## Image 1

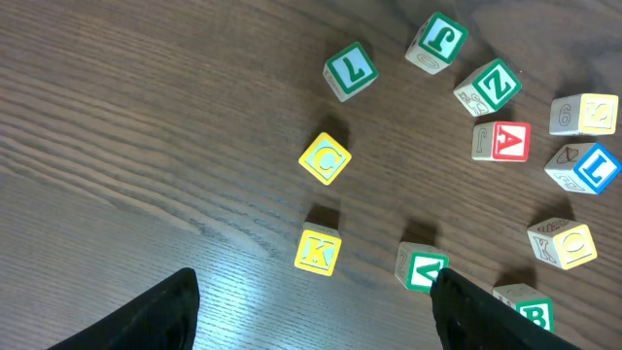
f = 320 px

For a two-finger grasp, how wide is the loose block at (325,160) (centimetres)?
~3.1 cm.
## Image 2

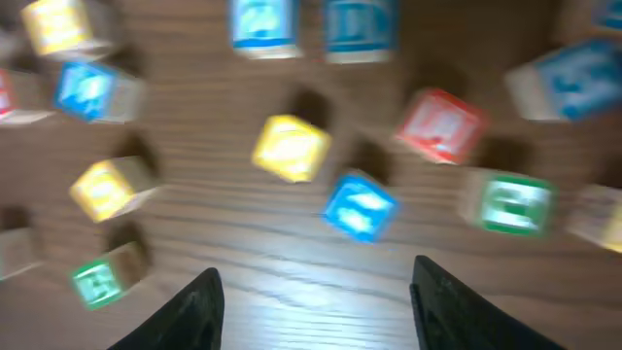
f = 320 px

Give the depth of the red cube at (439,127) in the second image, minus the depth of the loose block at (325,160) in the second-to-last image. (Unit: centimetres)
-7.4 cm.
